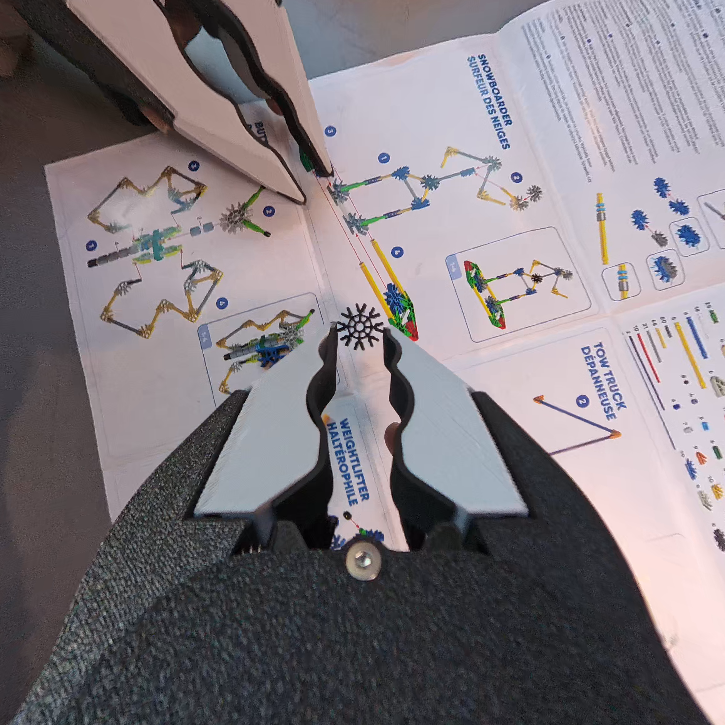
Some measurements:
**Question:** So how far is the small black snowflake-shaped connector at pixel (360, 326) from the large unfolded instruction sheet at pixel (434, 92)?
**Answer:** ~0.150 metres

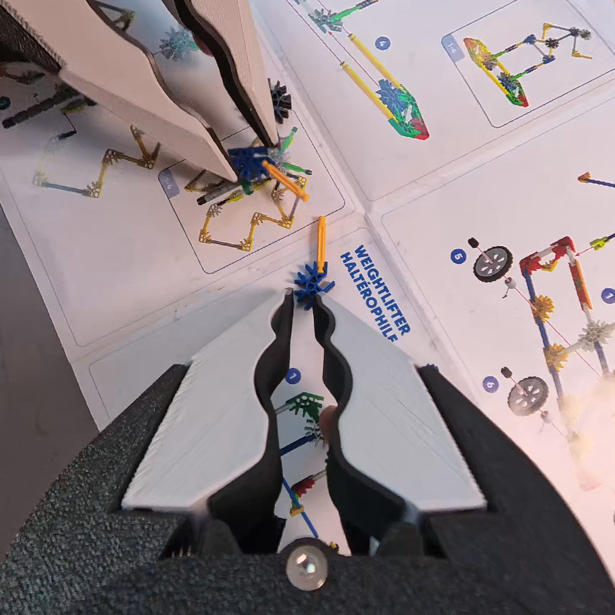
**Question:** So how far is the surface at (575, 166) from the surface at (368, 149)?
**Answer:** ~0.093 metres

